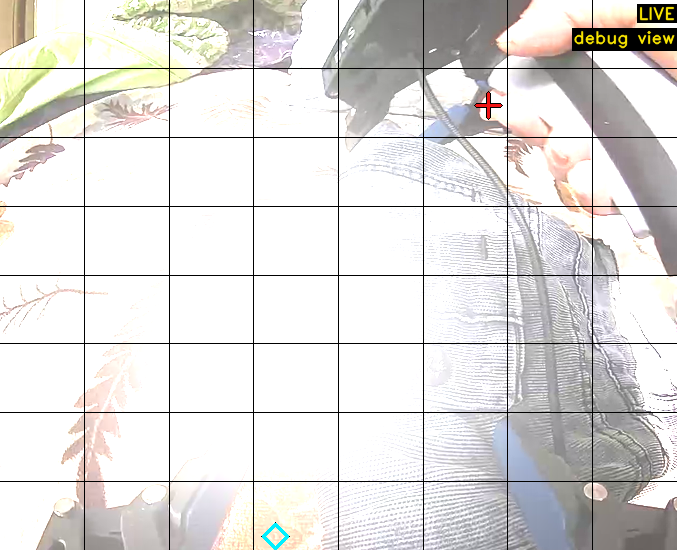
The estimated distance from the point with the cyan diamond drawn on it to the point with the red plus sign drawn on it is 18.6 centimeters.
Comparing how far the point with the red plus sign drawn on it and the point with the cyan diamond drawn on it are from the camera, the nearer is the point with the cyan diamond drawn on it.
